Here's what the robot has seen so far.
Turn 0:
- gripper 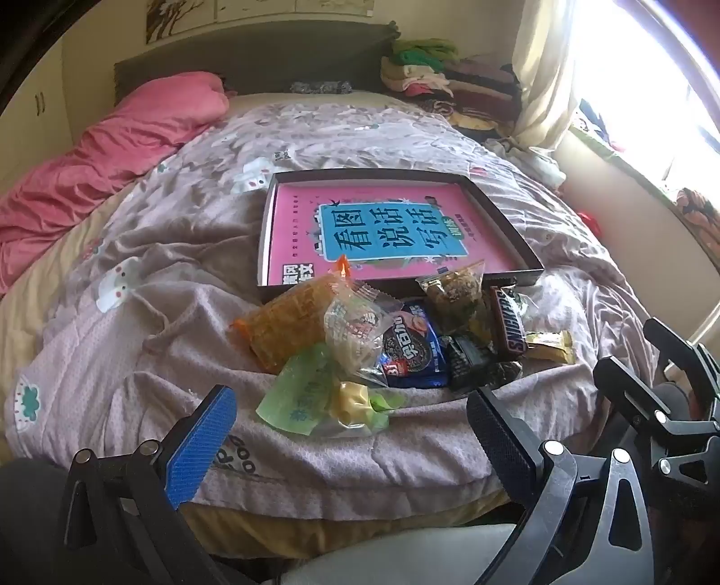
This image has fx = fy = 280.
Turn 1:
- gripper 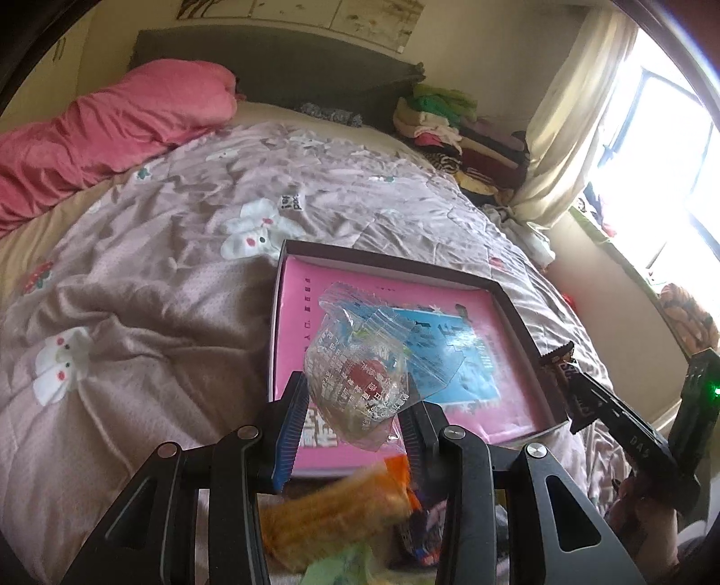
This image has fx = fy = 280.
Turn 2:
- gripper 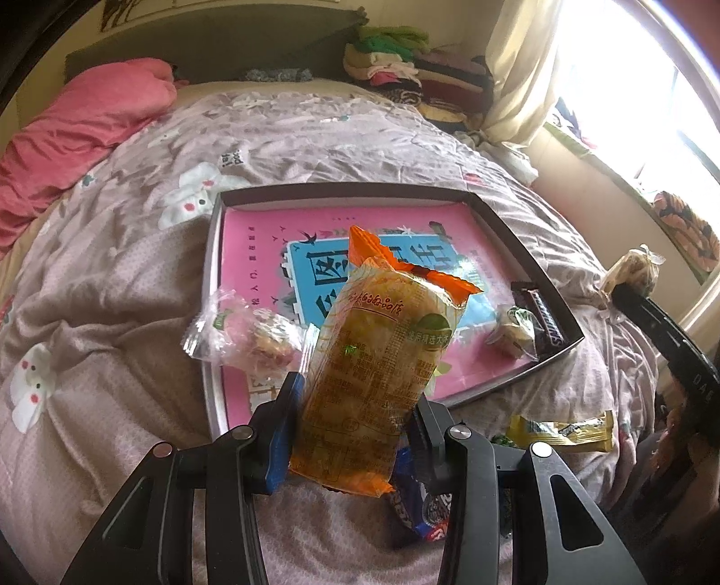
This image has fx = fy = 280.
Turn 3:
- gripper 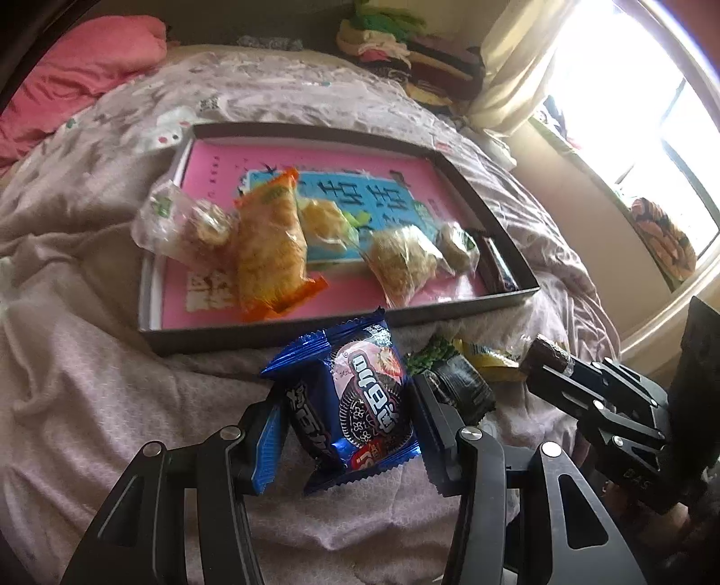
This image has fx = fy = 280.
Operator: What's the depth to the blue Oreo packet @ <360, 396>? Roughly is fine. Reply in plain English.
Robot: In this image, the depth of the blue Oreo packet @ <360, 396> is roughly 10 cm.
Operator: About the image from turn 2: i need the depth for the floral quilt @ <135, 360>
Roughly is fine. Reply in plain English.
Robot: The range from the camera to the floral quilt @ <135, 360> is 15 cm.
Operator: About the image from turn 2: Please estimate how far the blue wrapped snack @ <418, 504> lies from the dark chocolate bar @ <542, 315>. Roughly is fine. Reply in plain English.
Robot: The vector from the blue wrapped snack @ <418, 504> to the dark chocolate bar @ <542, 315> has a length of 19 cm.
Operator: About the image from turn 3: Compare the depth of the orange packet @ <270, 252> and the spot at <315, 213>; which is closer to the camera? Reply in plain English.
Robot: From the camera's viewpoint, the closer of the orange packet @ <270, 252> and the spot at <315, 213> is the orange packet @ <270, 252>.
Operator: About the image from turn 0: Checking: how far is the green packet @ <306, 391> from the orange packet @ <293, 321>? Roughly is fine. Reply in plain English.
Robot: Straight-line distance, the green packet @ <306, 391> to the orange packet @ <293, 321>: 5 cm.
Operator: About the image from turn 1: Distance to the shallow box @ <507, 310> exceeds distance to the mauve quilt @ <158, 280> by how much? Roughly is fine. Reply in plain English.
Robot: Subtracting the depth of the mauve quilt @ <158, 280> from that of the shallow box @ <507, 310> gives 14 cm.
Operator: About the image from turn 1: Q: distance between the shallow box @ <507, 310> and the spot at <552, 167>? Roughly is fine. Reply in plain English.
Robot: Measured point to point, the shallow box @ <507, 310> and the spot at <552, 167> are 163 cm apart.
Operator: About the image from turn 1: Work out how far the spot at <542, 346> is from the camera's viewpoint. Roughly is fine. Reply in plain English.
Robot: The spot at <542, 346> lies at roughly 34 cm from the camera.
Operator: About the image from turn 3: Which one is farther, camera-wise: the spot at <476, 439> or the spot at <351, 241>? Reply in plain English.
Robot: Ranking the spot at <476, 439> and the spot at <351, 241> by depth, the farther comes out as the spot at <351, 241>.
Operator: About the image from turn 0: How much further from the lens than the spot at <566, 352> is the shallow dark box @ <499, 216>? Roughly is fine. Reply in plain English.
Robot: Taking the spot at <566, 352> as the reference, the shallow dark box @ <499, 216> is farther away by 11 cm.
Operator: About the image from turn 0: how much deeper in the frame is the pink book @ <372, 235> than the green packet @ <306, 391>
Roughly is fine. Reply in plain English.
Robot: The front-to-back separation from the green packet @ <306, 391> back to the pink book @ <372, 235> is 12 cm.
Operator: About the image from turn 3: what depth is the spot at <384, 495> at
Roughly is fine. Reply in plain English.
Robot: The spot at <384, 495> has a depth from the camera of 12 cm.
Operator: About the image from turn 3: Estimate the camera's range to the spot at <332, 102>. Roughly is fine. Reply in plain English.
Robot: The spot at <332, 102> is at a depth of 45 cm.
